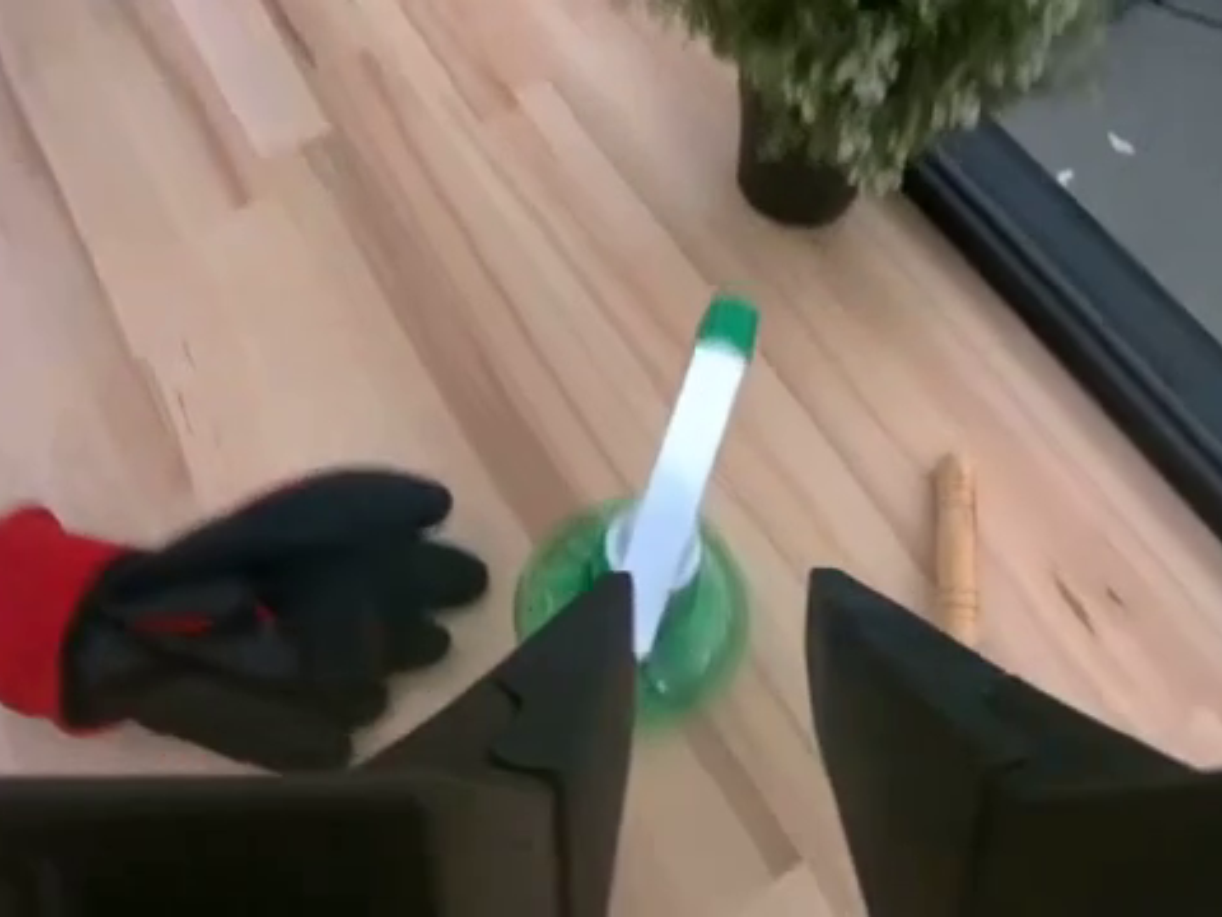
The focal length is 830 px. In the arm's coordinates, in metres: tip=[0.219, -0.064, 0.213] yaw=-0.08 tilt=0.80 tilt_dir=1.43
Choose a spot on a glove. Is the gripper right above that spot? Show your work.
Glove: at (227, 638)
Going straight down, the gripper lands at: (635, 768)
Offset right in the image ~ -0.145 m
Offset up in the image ~ 0.037 m
Image right, in the arm's axes = (cos(yaw), sin(yaw)) = (cos(-0.08), sin(-0.08)) = (0.997, -0.080)
Image up, in the arm's axes = (-sin(yaw), cos(yaw)) = (0.080, 0.997)
Move = offset right * image right + offset up * image up = -0.145 * (0.997, -0.080) + 0.037 * (0.080, 0.997) = (-0.142, 0.048) m
New position = tip + move = (0.219, -0.064) + (-0.142, 0.048) = (0.077, -0.016) m
Distance to move = sqrt((-0.142)**2 + 0.048**2) = 0.150 m
Lined up (within 0.02 m)? 0.150 >= 0.02, so no
